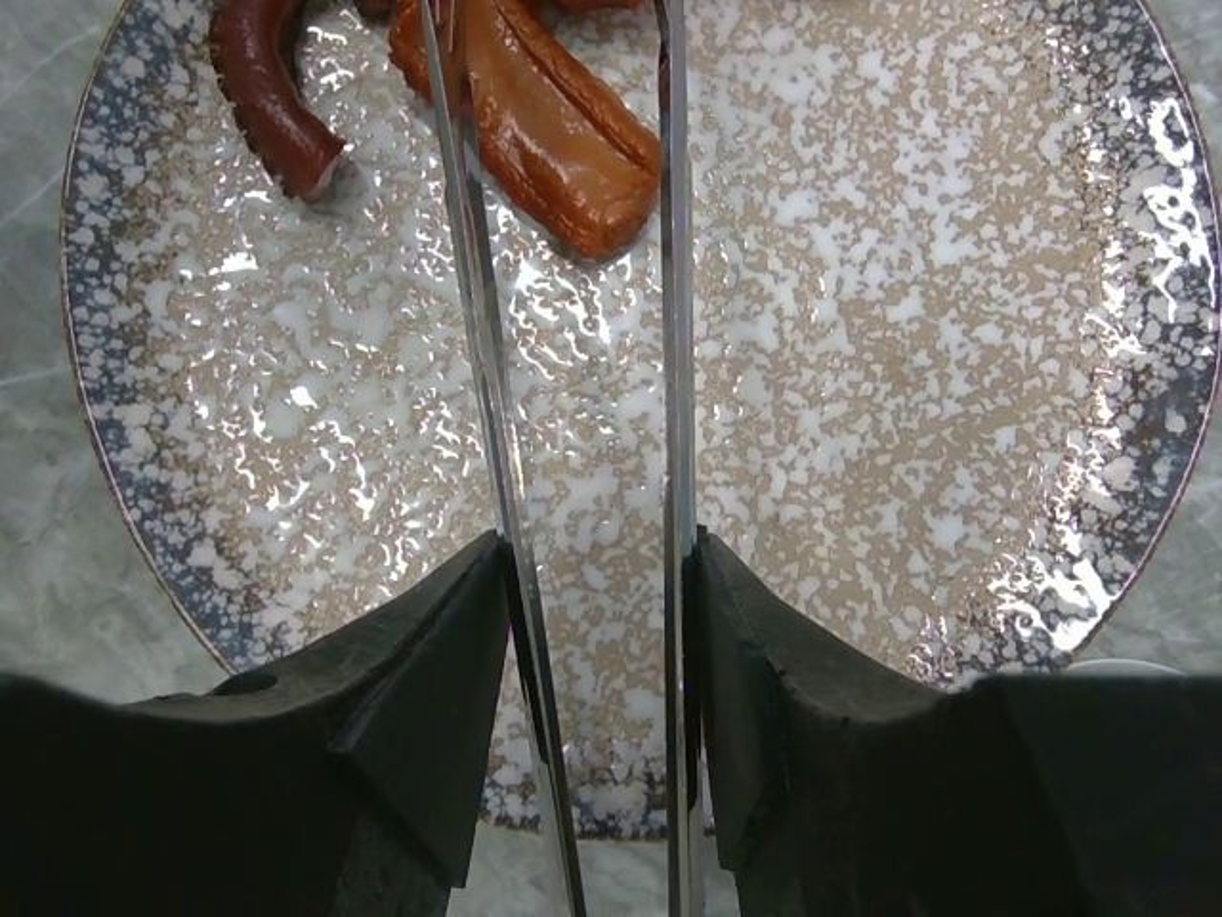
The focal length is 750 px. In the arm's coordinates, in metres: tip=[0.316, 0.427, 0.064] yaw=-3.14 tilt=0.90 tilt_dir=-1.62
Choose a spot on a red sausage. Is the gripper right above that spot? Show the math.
Red sausage: pixel (252, 37)
Going straight down, the gripper lands at: (596, 531)
Gap right in the image ≈ -0.077 m
Gap up in the image ≈ 0.111 m
Image right, in the arm's axes = (cos(yaw), sin(yaw)) = (cos(-3.14), sin(-3.14)) = (-1.000, -0.002)
Image up, in the arm's axes = (-sin(yaw), cos(yaw)) = (0.002, -1.000)
Move = gap right × image right + gap up × image up = -0.077 × (-1.000, -0.002) + 0.111 × (0.002, -1.000) = (0.077, -0.111) m
Target = tip + move = (0.316, 0.427) + (0.077, -0.111) = (0.393, 0.316) m
Length of the move = √(0.077² + (-0.111)²) = 0.135 m
Lined up (within 0.02 m)? 0.135 ≥ 0.02, so no
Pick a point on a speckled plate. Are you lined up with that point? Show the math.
Speckled plate: pixel (957, 224)
Going straight down, the gripper lands at: (596, 531)
Gap right in the image ≈ 0.094 m
Gap up in the image ≈ 0.080 m
Image right, in the arm's axes = (cos(yaw), sin(yaw)) = (cos(-3.14), sin(-3.14)) = (-1.000, -0.002)
Image up, in the arm's axes = (-sin(yaw), cos(yaw)) = (0.002, -1.000)
Move = gap right × image right + gap up × image up = 0.094 × (-1.000, -0.002) + 0.080 × (0.002, -1.000) = (-0.094, -0.080) m
Target = tip + move = (0.316, 0.427) + (-0.094, -0.080) = (0.222, 0.347) m
Length of the move = √((-0.094)² + (-0.080)²) = 0.123 m
Lined up (within 0.02 m)? 0.123 ≥ 0.02, so no
